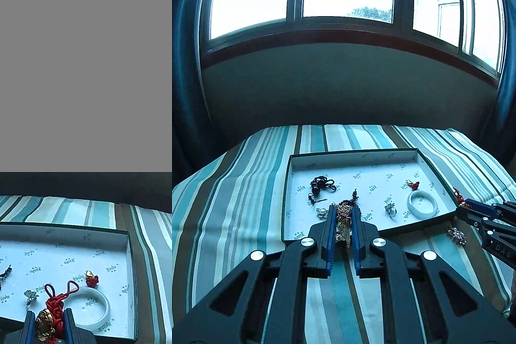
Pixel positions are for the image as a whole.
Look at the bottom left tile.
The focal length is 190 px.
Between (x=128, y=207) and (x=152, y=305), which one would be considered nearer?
(x=152, y=305)

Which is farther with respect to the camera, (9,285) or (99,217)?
(99,217)

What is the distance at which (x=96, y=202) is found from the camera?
0.551 meters

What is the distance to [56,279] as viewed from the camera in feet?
0.945

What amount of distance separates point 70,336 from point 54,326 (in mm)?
25

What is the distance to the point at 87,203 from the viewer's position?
0.538m

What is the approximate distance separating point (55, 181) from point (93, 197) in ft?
0.585

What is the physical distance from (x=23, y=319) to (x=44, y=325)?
13.6 centimetres

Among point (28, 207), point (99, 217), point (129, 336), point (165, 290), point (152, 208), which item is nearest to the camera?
point (129, 336)

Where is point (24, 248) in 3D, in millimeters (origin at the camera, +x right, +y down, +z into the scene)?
(-117, -19, 344)

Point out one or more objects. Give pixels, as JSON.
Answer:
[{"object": "red knotted-cord pendant", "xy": [47, 325]}]

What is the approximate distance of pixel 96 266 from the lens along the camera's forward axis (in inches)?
12.48

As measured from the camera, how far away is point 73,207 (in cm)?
48.7

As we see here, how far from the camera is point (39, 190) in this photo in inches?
31.20

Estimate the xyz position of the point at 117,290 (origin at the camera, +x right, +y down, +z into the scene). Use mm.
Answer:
(49, 48, 279)

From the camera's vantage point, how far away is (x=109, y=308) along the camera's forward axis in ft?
0.789

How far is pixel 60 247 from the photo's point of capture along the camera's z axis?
35.2 centimetres
